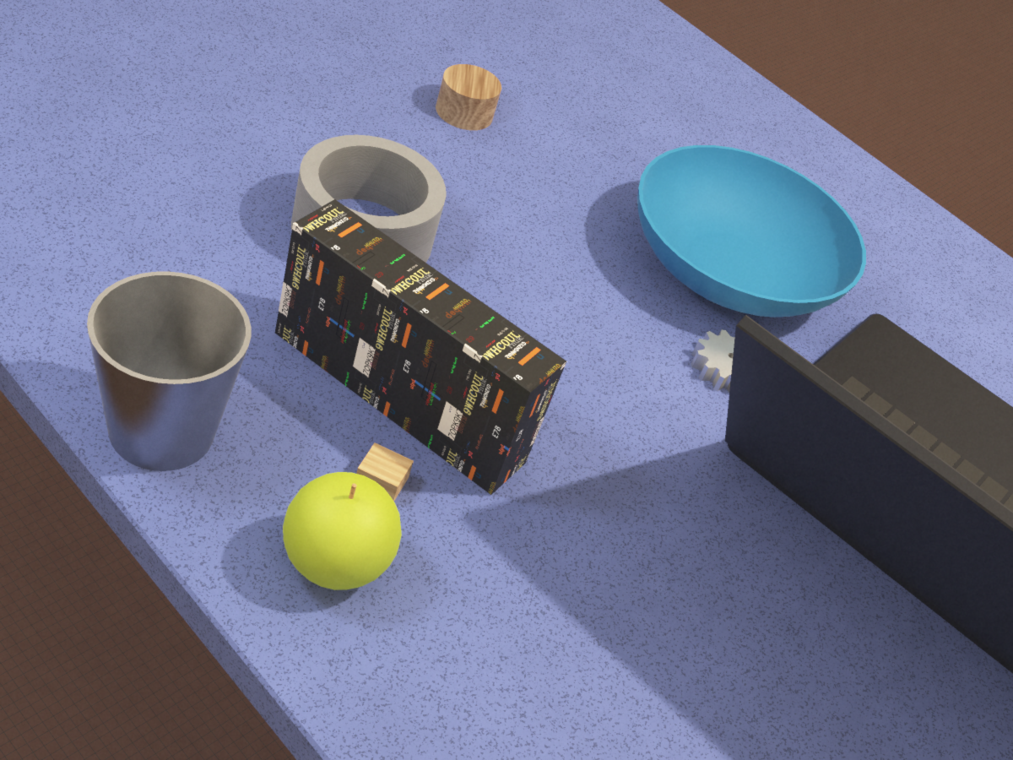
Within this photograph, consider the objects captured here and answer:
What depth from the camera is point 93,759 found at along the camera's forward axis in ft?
4.121

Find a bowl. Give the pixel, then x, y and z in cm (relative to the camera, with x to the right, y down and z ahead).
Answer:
[749, 231], at (19.3, -11.8, 100.8)

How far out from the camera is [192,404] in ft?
2.186

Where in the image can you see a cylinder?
(468, 97)

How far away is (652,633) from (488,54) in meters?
0.584

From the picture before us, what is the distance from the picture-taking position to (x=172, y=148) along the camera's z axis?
2.985ft

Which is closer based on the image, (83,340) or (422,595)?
(422,595)

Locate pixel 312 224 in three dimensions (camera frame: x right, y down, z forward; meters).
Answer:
(-0.114, -0.092, 0.746)

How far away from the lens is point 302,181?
843mm

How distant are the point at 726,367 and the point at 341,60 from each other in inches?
16.50

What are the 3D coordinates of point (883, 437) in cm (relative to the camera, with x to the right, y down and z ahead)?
(18.6, 2.8, 62.5)

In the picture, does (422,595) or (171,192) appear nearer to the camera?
(422,595)

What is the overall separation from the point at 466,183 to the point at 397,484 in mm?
321

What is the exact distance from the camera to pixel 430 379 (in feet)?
2.428

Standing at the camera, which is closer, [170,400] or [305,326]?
[170,400]

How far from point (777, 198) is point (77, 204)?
531mm

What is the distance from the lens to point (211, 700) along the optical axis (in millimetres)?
1330

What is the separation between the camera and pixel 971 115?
2.658 metres

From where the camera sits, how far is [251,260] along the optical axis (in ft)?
2.787
